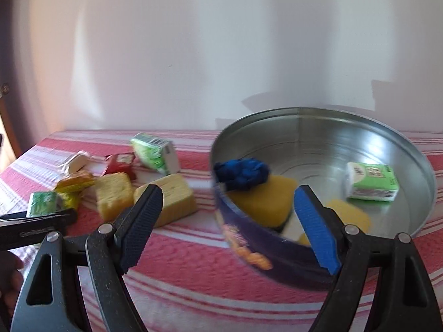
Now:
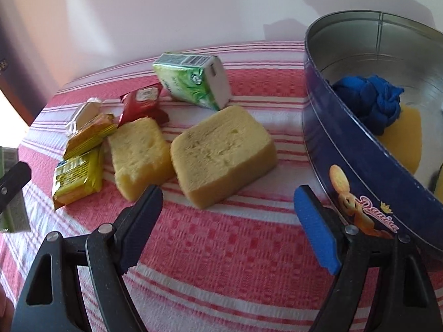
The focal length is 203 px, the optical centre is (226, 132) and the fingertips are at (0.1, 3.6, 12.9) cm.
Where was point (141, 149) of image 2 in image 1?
[116, 190]
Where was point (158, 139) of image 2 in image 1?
[128, 186]
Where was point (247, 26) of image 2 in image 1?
[204, 118]
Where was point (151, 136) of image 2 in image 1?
[124, 184]
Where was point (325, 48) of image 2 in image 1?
[246, 140]
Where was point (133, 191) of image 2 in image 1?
[109, 214]
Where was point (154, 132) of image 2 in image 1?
[126, 182]
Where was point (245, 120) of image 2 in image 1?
[180, 182]
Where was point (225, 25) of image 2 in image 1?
[188, 115]
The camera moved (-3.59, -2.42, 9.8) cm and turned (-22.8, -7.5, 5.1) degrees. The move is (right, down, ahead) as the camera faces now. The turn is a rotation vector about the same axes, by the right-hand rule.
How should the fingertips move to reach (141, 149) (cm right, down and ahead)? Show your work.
In image 1: (116, 190)
Lens distortion: too large to triangulate
Estimated depth ≈ 15.2 cm
Right of the camera ≈ -6.8 cm
Down from the camera ≈ 1.4 cm
From the fingertips = (right, down, depth) − fingertips = (-6.8, 1.4, 15.2) − (0.1, 3.6, 12.9) = (-6.9, -2.2, 2.3) cm
Between the fingers? no
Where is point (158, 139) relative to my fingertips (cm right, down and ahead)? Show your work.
In image 1: (128, 186)
Lens distortion: too large to triangulate
Estimated depth ≈ 15.7 cm
Right of the camera ≈ -5.5 cm
Down from the camera ≈ 0.6 cm
From the fingertips = (right, down, depth) − fingertips = (-5.5, 0.6, 15.7) − (0.1, 3.6, 12.9) = (-5.6, -3.0, 2.8) cm
Between the fingers? no
